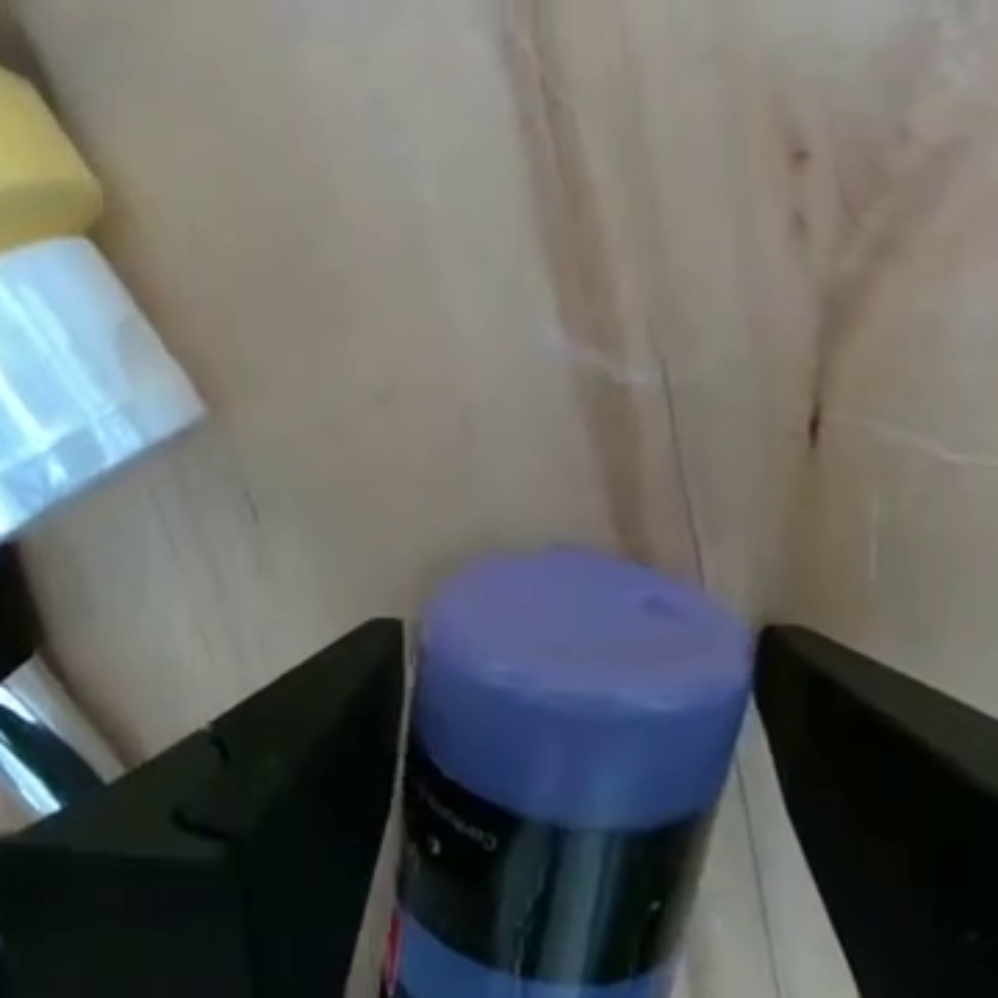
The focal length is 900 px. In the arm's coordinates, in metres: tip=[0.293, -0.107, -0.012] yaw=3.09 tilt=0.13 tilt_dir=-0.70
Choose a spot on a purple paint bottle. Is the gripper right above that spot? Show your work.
Purple paint bottle: at (578, 708)
Spot straight below the gripper: (589, 655)
Error right in the image ~ 0.000 m
Error up in the image ~ 0.008 m (measured in the arm's xy plane; from this camera angle, the point appears below the landing spot)
Image right, in the arm's axes = (cos(yaw), sin(yaw)) = (cos(3.09), sin(3.09)) = (-0.999, 0.052)
Image up, in the arm's axes = (-sin(yaw), cos(yaw)) = (-0.052, -0.999)
Move = error right * image right + error up * image up = 0.000 * (-0.999, 0.052) + 0.008 * (-0.052, -0.999) = (0.000, -0.008) m
Target = tip + move = (0.293, -0.107) + (0.000, -0.008) = (0.293, -0.115) m
Distance to move = sqrt(0.000**2 + (-0.008)**2) = 0.008 m
Lined up (within 0.02 m)? 0.008 < 0.02, so yes
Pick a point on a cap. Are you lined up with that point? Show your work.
Cap: at (18, 383)
Spot straight below the gripper: (589, 655)
Error right in the image ~ -0.051 m
Error up in the image ~ 0.035 m
Image right, in the arm's axes = (cos(yaw), sin(yaw)) = (cos(3.09), sin(3.09)) = (-0.999, 0.052)
Image up, in the arm's axes = (-sin(yaw), cos(yaw)) = (-0.052, -0.999)
Move = error right * image right + error up * image up = -0.051 * (-0.999, 0.052) + 0.035 * (-0.052, -0.999) = (0.049, -0.038) m
Target = tip + move = (0.293, -0.107) + (0.049, -0.038) = (0.342, -0.145) m
Distance to move = sqrt(0.049**2 + (-0.038)**2) = 0.062 m
Lined up (within 0.02 m)? 0.062 >= 0.02, so no
